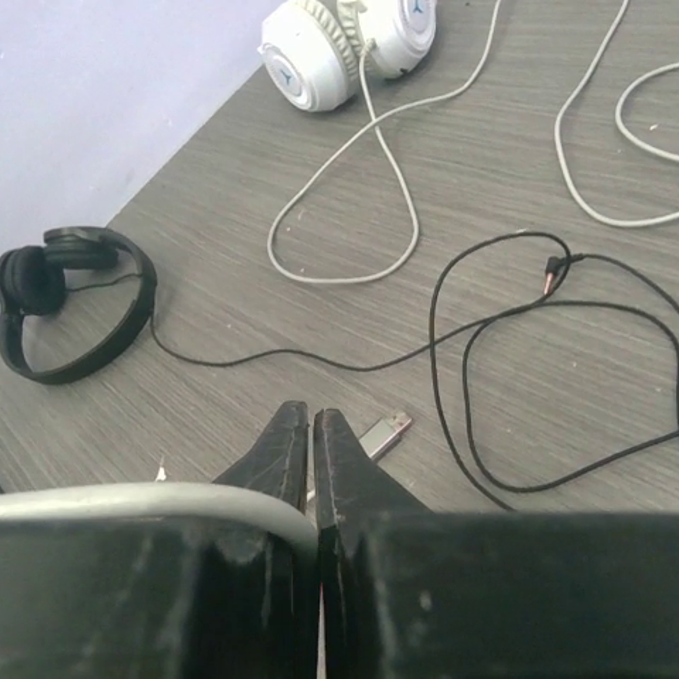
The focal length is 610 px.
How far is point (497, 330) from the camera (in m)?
0.379
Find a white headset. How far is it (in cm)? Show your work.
Position in the image: (313, 48)
Opposite edges: (262, 55), (423, 55)
Size in pixels = 423 - 262 = 161 px
Physical size ≈ 14.7 cm
Depth = focal length × physical size / size in pixels = 610 × 14.7 / 161 = 55.7 cm
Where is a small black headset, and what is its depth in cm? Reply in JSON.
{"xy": [84, 248], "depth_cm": 57.0}
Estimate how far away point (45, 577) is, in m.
0.032
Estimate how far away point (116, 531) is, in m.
0.034
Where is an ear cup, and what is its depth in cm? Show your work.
Position in the image: (34, 282)
Opposite edges: (33, 246), (33, 314)
Size in pixels = 314 - 246 = 68 px
Physical size ≈ 6.5 cm
Depth = focal length × physical size / size in pixels = 610 × 6.5 / 68 = 58.3 cm
